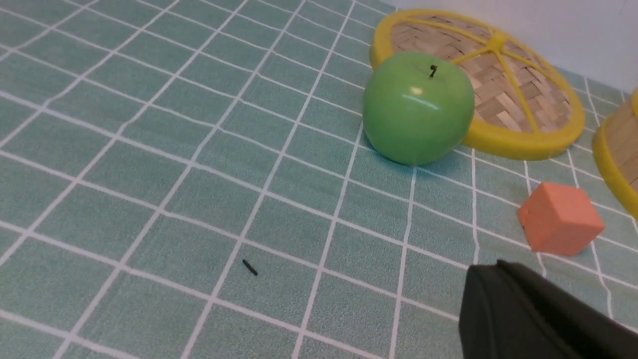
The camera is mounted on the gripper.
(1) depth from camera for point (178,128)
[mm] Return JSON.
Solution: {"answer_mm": 298}
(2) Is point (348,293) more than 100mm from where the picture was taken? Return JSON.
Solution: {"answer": true}
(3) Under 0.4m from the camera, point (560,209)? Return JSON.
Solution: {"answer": true}
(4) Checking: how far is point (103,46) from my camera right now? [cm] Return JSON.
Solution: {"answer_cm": 33.4}
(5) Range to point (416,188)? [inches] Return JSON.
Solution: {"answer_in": 12.8}
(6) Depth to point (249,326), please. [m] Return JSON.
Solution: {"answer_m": 0.220}
